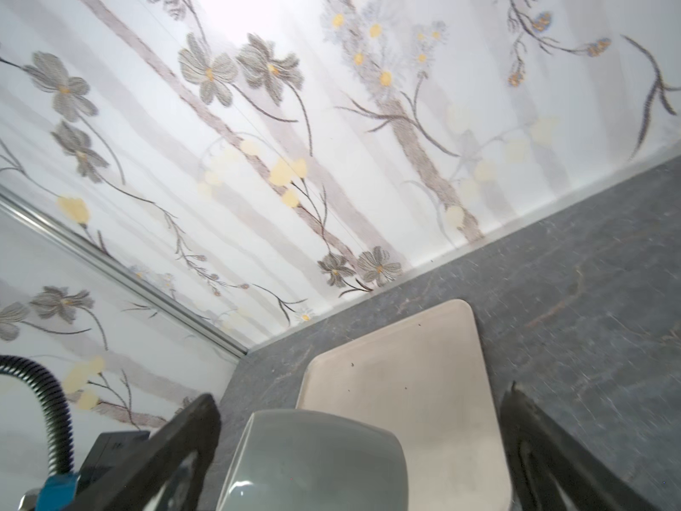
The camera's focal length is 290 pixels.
From the camera's viewpoint, the farther of pixel (347, 199) and pixel (454, 375) is pixel (347, 199).
The 3D distance between pixel (347, 199) and pixel (559, 231) comes to 0.37m.
The vector from pixel (454, 375) to pixel (224, 353) has a length of 0.80m.
The distance from pixel (320, 81) to pixel (139, 280) is 0.74m.
